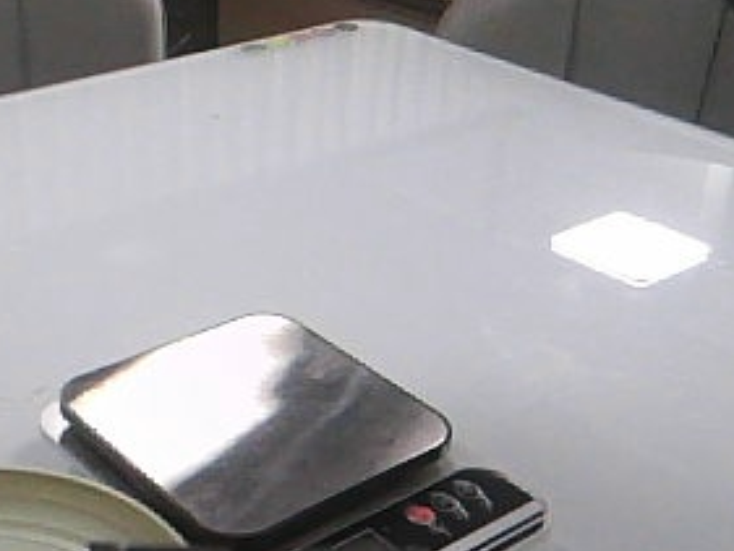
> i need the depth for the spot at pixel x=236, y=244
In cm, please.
81.1 cm
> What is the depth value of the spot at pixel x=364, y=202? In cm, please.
87.9 cm
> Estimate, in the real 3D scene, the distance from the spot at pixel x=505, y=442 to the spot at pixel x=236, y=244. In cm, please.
25.6 cm
